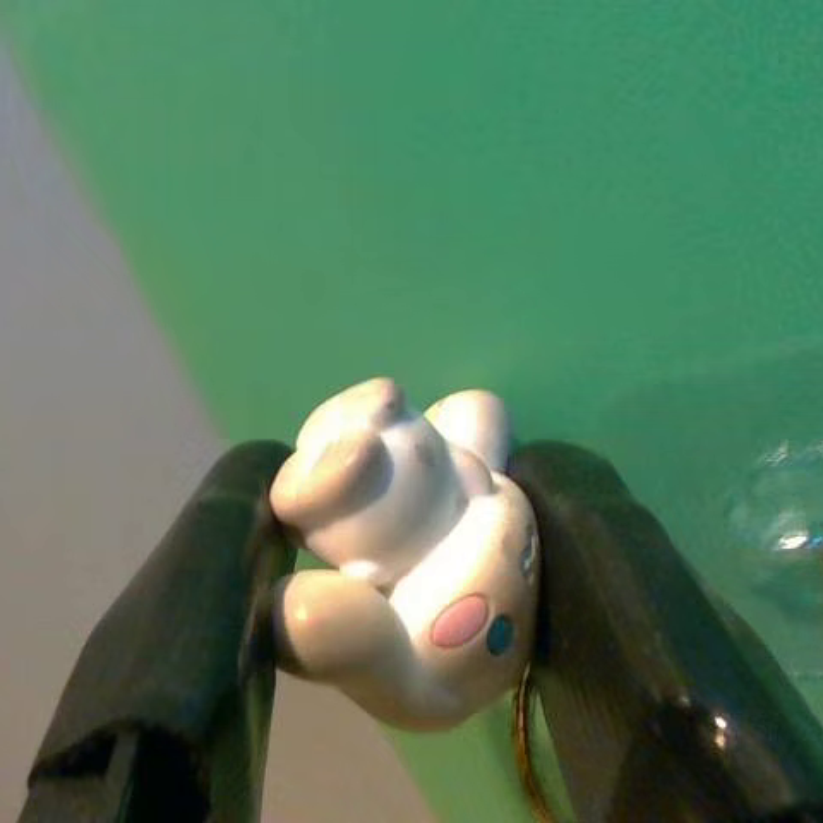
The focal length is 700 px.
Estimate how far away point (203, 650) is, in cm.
6.1
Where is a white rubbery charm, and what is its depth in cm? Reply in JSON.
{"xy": [395, 492], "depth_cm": 7.8}
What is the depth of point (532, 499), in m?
0.088
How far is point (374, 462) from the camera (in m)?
0.077
